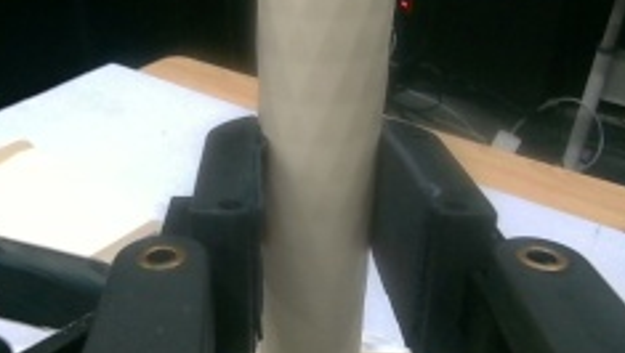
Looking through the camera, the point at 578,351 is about 5.9 cm away.
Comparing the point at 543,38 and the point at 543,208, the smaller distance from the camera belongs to the point at 543,208.
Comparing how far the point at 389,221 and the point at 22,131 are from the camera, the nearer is the point at 389,221.
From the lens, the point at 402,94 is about 201.2 cm away.
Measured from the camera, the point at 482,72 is 187.4 cm away.
